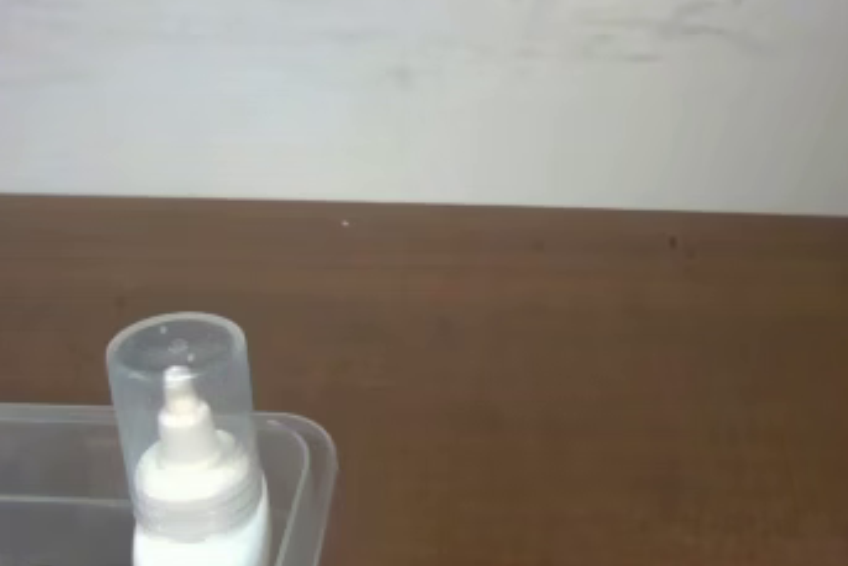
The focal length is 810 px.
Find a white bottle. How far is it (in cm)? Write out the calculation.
Pixel: (203, 532)
Endpoints: (134, 564), (268, 564)
Size in the image = 268 - 134 = 134 px
Physical size: about 3.0 cm
Depth = focal length * physical size / size in the image = 810 * 3.0 / 134 = 18.1 cm
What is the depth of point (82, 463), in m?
0.240
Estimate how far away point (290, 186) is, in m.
0.631
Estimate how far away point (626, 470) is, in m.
0.363
